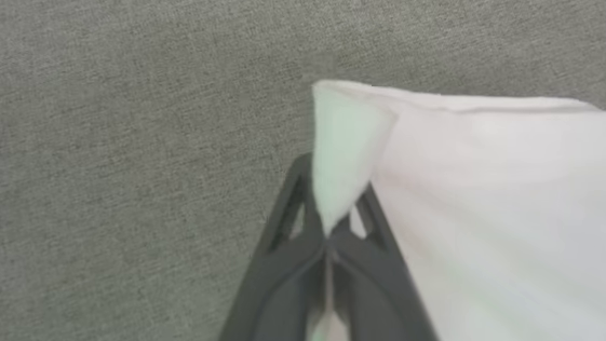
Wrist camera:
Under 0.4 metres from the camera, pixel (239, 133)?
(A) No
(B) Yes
B
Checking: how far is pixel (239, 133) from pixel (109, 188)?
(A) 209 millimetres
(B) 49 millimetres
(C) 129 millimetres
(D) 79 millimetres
B
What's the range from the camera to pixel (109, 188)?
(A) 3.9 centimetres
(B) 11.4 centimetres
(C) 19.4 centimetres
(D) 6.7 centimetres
C
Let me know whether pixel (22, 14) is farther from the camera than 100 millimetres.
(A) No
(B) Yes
B
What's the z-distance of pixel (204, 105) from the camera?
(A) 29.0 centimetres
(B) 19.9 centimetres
B
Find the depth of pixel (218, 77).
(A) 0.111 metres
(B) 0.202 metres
B
